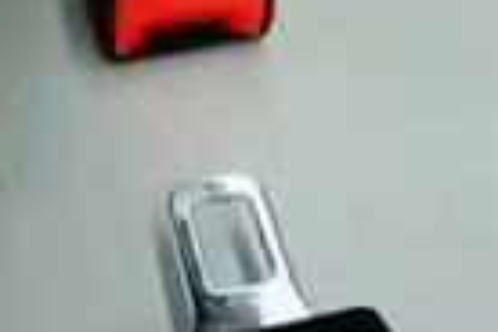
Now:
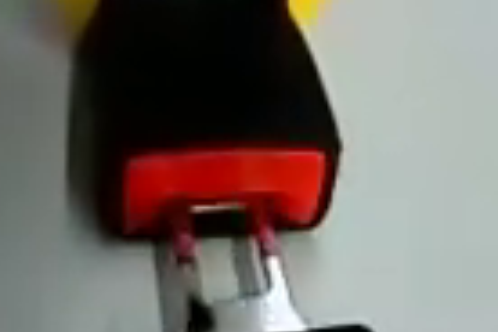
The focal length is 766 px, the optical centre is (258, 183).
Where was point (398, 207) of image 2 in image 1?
[331, 30]
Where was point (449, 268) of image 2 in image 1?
[377, 69]
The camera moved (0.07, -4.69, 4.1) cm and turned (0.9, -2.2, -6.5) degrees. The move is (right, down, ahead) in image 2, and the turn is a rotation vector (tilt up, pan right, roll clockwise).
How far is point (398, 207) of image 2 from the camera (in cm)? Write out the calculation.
In image 1: (331, 30)
Lens distortion: small
Corrected for the turn = (331, 30) rotated by (-0.9, 2.2, 6.5) degrees = (377, 53)
Shift in y = 53 - 207 = -154 px
Pixels from centre = 53 - 183 = -130 px
Depth = (focal length * move down - pixels from centre * move ahead) / shift = (766 * (-4.69) - (-130) * 4.1) / (-154) = (-3592.54 - (-533)) / (-154) = -3059.54 / (-154) = 19.9 cm
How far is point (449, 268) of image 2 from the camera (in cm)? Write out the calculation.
In image 1: (377, 69)
Lens distortion: small
Corrected for the turn = (377, 69) rotated by (-0.9, 2.2, 6.5) degrees = (419, 96)
Shift in y = 96 - 268 = -172 px
Pixels from centre = 96 - 183 = -87 px
Depth = (focal length * move down - pixels from centre * move ahead) / shift = (766 * (-4.69) - (-87) * 4.1) / (-172) = (-3592.54 - (-356.7)) / (-172) = -3235.84 / (-172) = 18.8 cm
